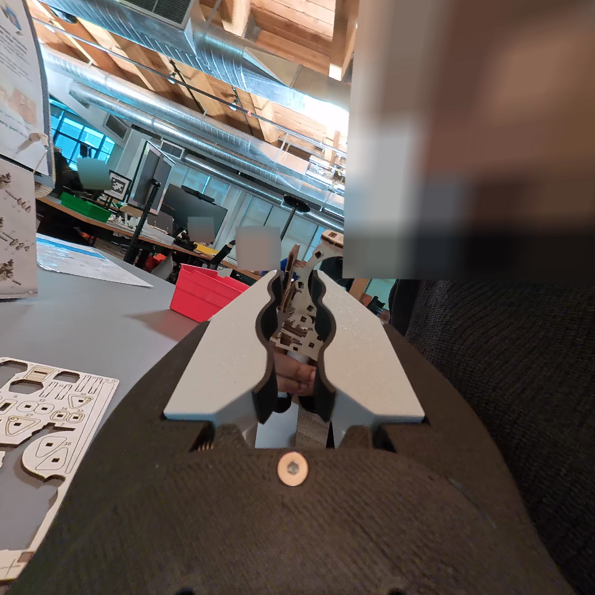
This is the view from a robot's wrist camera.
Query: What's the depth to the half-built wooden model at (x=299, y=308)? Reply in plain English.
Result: 0.16 meters, roughly.
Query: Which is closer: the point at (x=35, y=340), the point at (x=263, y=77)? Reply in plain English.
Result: The point at (x=35, y=340) is in front.
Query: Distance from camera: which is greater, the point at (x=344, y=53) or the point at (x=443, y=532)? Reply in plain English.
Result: the point at (x=344, y=53)
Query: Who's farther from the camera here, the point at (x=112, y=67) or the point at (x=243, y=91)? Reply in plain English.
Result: Looks like the point at (x=112, y=67).
